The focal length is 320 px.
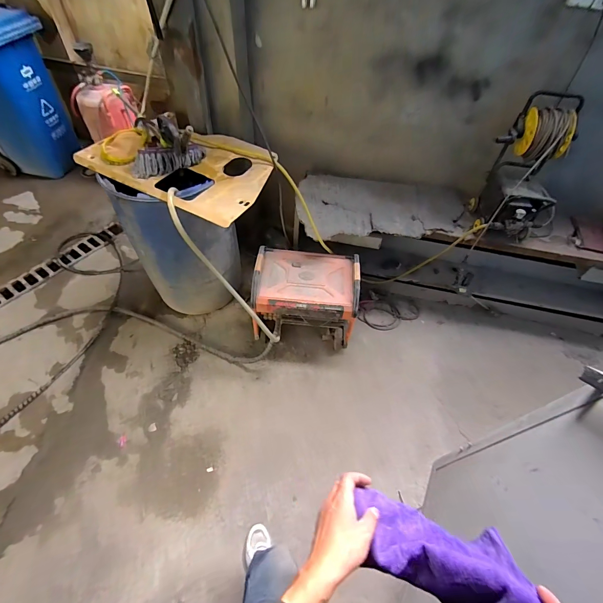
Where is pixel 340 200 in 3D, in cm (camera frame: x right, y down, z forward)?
(20.9, -53.8, 170.5)

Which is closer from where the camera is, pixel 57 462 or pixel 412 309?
pixel 57 462

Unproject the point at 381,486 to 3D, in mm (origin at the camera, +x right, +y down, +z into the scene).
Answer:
(369, 858, 1480)

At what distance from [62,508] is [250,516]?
82.8 centimetres

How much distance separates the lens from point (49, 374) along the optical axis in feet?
5.77

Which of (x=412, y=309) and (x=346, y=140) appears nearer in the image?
(x=346, y=140)

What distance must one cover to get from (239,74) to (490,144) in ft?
4.10

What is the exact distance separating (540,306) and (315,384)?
1.39 m

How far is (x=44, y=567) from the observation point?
1.28 m

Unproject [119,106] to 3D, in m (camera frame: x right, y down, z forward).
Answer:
(-1.237, -1.327, 2.168)

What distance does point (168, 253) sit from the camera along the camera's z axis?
5.146 ft

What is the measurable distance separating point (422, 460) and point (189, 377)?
4.202ft

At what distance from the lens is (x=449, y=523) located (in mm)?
925

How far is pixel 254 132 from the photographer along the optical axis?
1700 millimetres

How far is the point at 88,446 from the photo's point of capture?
5.130ft

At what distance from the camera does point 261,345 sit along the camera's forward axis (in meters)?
1.89

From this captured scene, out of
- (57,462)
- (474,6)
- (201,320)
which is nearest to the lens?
(474,6)

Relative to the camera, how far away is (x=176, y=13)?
1261 millimetres

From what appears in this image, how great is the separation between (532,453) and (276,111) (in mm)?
1811

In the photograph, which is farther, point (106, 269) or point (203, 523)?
point (106, 269)

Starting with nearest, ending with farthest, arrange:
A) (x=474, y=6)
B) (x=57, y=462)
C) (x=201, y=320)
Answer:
(x=474, y=6) < (x=57, y=462) < (x=201, y=320)

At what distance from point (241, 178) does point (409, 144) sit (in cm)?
93.0

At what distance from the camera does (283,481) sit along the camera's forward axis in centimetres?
148.9
